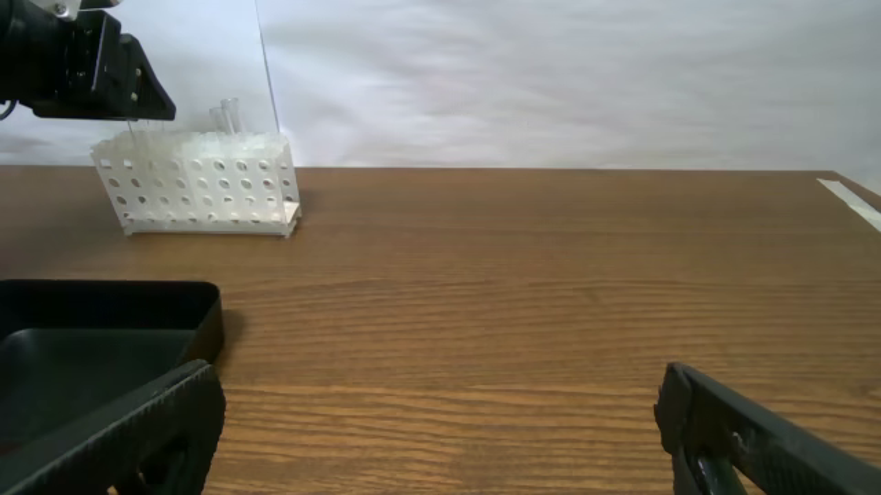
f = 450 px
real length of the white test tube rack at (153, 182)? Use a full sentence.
Taking its longest dimension, the white test tube rack at (153, 182) measures about 7.5 inches.

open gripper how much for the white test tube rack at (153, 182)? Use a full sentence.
The width of the white test tube rack at (153, 182) is 4.0 inches.

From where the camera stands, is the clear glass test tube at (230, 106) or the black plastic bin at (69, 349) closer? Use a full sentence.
Between the clear glass test tube at (230, 106) and the black plastic bin at (69, 349), the lens is nearest to the black plastic bin.

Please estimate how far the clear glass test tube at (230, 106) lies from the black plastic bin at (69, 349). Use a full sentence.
The real-world distance between the clear glass test tube at (230, 106) and the black plastic bin at (69, 349) is approximately 13.5 inches.

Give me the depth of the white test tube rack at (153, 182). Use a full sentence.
Seen from the camera, the white test tube rack at (153, 182) lies at a depth of 17.6 inches.

